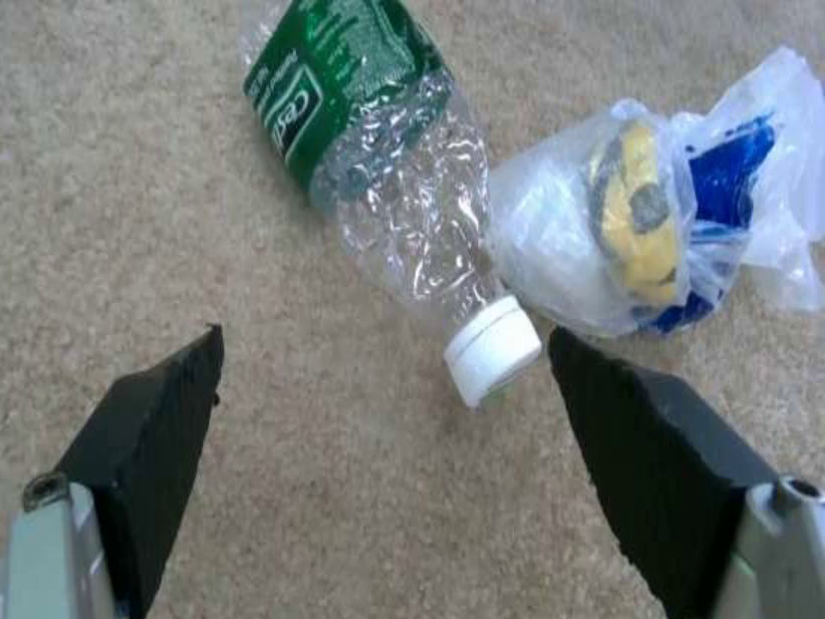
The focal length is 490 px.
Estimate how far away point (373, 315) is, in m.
0.208
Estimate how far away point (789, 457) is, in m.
0.229
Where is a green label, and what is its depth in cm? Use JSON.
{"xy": [338, 58], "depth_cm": 19.7}
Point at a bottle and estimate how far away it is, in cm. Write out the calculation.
Location: (362, 108)
Endpoints: (331, 220), (481, 134)
Apparent size = √((481 − 331)² + (220 − 134)²) = 173 px
True size ≈ 7.0 cm
Depth = focal length × true size / apparent size = 490 × 7.0 / 173 = 19.8 cm
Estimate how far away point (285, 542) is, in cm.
17.0
